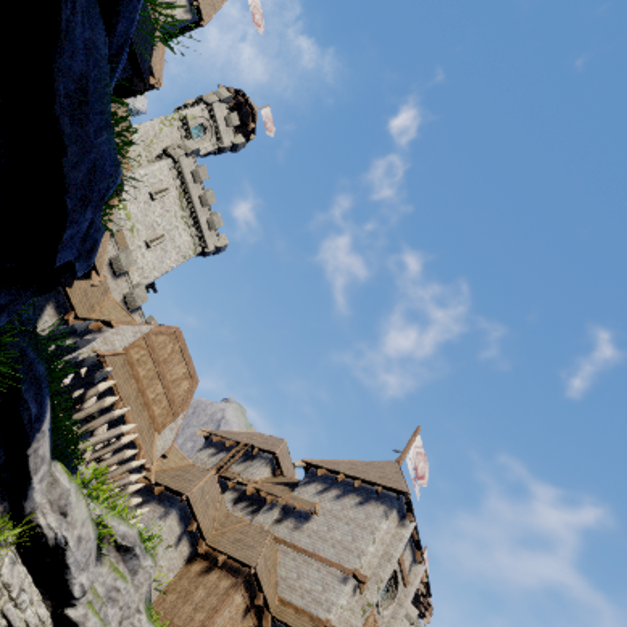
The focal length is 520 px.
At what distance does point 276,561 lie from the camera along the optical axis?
27.6 metres

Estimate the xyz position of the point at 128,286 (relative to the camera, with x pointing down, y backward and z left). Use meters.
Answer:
(-2.09, -37.67, 14.22)

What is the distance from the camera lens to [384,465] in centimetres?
3544

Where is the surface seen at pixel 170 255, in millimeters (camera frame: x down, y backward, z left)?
(-5592, -47759, 13887)

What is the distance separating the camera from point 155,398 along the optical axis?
888 inches

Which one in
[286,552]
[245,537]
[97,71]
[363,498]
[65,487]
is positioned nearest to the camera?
[97,71]

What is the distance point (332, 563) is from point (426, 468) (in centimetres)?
1489

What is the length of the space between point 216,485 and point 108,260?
59.4 feet

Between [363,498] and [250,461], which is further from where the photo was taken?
[250,461]

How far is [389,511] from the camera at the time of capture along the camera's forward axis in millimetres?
29588

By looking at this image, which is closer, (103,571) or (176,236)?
(103,571)

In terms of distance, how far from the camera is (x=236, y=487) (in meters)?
32.9

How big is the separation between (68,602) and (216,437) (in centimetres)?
2697

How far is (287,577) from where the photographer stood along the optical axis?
27.0m

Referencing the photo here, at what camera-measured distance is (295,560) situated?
27.8 metres

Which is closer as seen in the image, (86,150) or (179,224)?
(86,150)

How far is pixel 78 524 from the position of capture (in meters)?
10.3

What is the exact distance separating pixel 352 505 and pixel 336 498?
106 centimetres

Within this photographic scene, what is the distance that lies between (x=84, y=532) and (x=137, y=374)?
1150 cm

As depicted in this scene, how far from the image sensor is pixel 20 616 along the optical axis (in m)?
9.24

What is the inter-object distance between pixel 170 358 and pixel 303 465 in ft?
45.6

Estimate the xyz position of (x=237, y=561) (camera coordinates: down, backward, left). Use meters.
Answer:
(11.11, -24.00, 3.58)

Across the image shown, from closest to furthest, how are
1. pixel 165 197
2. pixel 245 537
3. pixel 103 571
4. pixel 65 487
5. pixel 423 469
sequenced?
pixel 65 487 < pixel 103 571 < pixel 245 537 < pixel 423 469 < pixel 165 197
